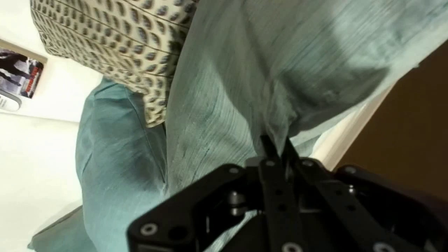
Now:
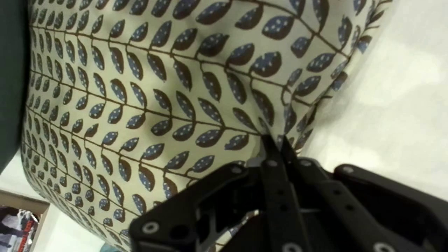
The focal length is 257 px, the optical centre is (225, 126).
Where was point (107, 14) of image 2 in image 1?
out of view
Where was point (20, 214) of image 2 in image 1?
[28, 61]
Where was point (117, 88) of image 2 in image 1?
out of view
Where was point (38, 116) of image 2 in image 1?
out of view
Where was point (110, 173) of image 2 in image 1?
[125, 16]
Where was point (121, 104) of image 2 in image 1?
out of view
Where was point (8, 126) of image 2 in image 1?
out of view
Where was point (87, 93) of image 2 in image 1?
out of view
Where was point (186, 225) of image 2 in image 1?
on the gripper
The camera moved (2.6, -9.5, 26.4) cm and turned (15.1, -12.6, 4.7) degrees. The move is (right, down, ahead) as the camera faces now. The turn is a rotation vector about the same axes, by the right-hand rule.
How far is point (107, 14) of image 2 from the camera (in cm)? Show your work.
In image 1: out of view, so can't triangulate
Depth ≈ 20.5 cm
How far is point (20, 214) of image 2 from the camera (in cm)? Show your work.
In image 1: (28, 61)
Lens distortion: small
Without the rotation = (28, 61) rotated by (-15.1, 12.6, -4.7) degrees = (108, 146)
Disparity in x = 108 - 20 = 88 px
Pixels from centre = 108 - 225 = -117 px
Depth = (focal length · move right - pixels from centre · move ahead) / disparity = (257 · 2.6 - (-117) · 26.4) / 88 = (668.2 - (-3088.8)) / 88 = 3757 / 88 = 42.7 cm
